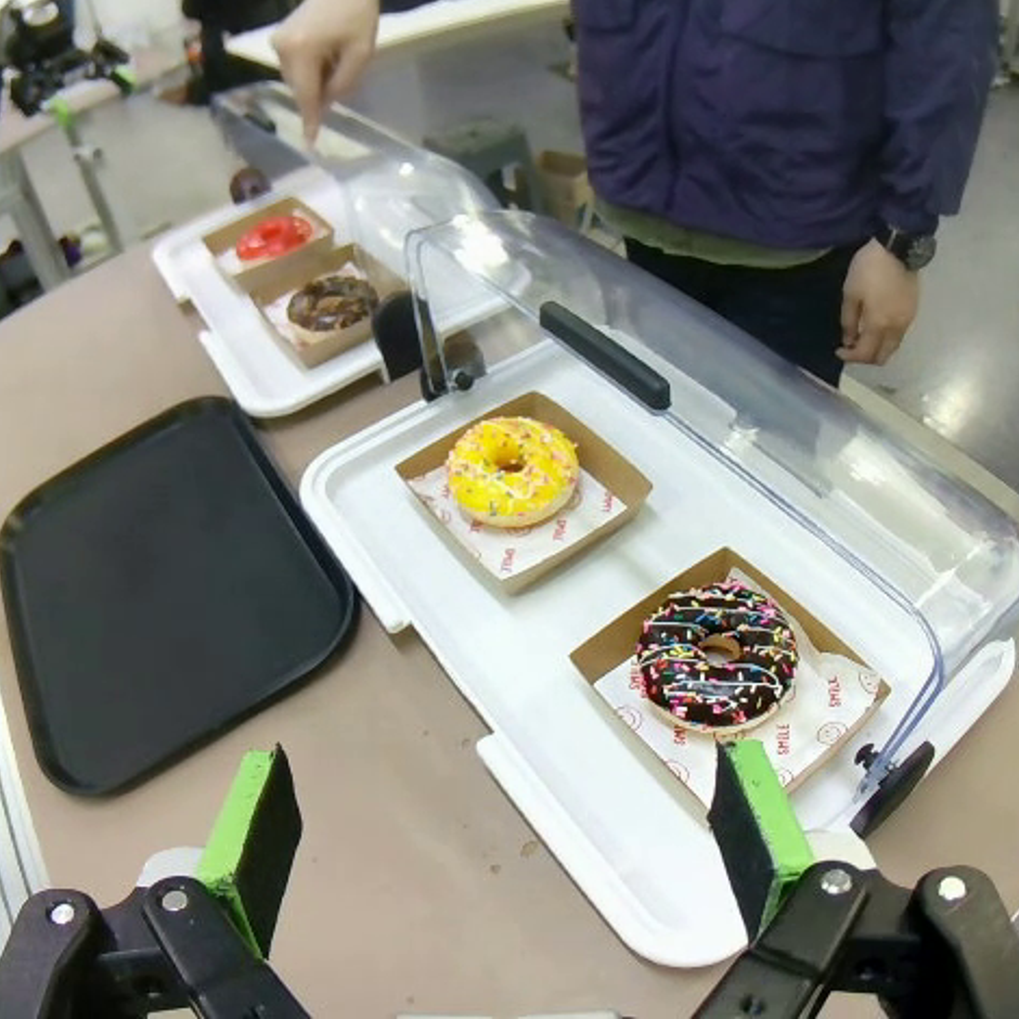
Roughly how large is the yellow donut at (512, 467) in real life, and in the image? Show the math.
Actual span ≈ 9.4 cm
Opposite edges: (447, 472), (577, 472)
Apparent span = 577 - 447 = 130 px
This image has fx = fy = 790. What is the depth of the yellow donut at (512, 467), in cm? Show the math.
Distance from the camera = focal length × actual span / apparent span = 790 × 9.4 / 130 = 57.1 cm
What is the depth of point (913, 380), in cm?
179.6
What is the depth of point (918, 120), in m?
0.51
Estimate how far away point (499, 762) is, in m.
0.45
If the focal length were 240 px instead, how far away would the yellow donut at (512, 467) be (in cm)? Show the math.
Distance from the camera = focal length × actual span / apparent span = 240 × 9.4 / 130 = 17.4 cm
